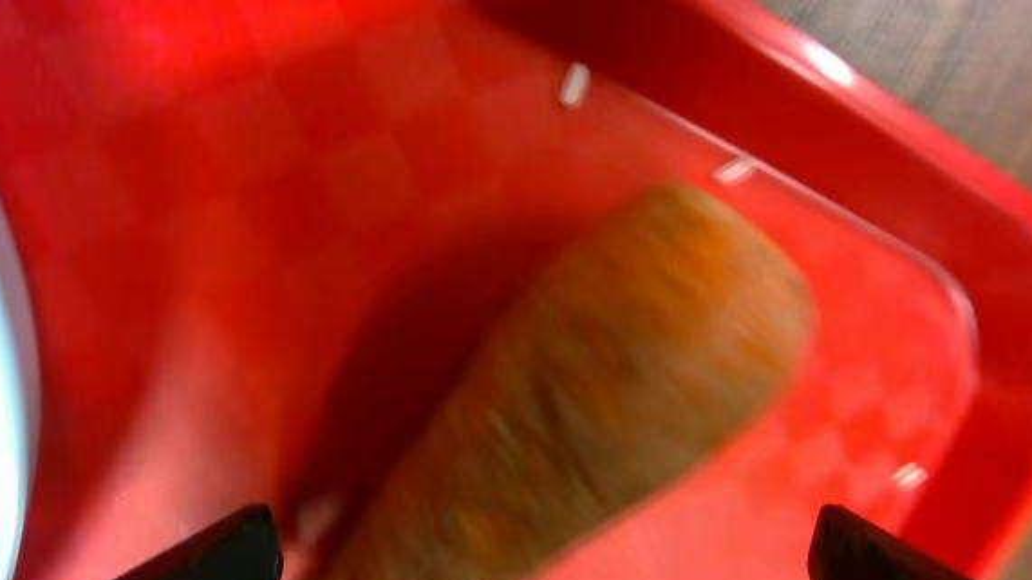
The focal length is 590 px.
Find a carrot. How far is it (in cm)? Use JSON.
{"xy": [635, 358], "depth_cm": 6.9}
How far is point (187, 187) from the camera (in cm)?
8.3
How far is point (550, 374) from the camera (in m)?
0.072
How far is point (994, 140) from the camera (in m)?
0.117
